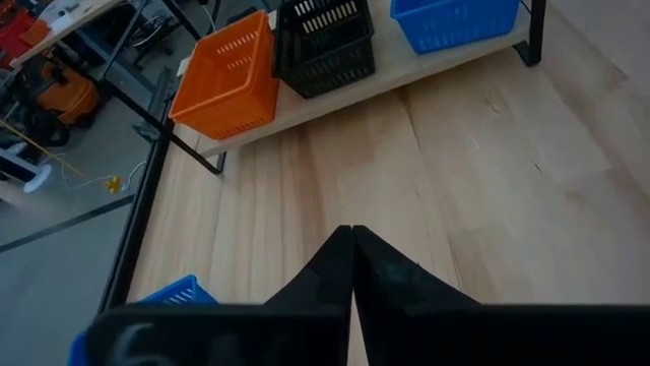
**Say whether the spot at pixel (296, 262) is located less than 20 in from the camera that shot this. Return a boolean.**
true

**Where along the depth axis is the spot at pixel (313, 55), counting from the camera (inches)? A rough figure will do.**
18 in

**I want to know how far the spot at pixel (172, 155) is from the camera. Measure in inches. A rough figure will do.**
21 in

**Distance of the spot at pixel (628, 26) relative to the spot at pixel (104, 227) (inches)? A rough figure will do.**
99 in

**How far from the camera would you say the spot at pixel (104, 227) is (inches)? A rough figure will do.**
82 in

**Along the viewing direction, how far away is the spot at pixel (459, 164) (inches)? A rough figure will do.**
12 in

